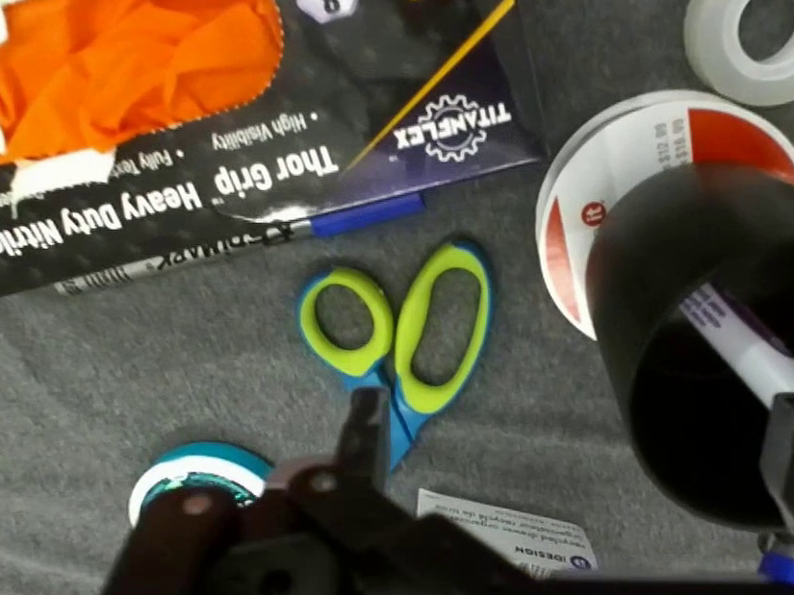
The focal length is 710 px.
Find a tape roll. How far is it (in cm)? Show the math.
Pixel: (206, 464)
Endpoints: (132, 489), (271, 464)
Size in pixels = sqrt((271 - 132)^2 + (489 - 464)^2) = 141 px
Physical size ≈ 6.8 cm
Depth = focal length * physical size / size in pixels = 710 * 6.8 / 141 = 34.2 cm
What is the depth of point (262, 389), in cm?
34.3
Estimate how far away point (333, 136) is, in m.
0.227
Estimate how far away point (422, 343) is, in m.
0.328
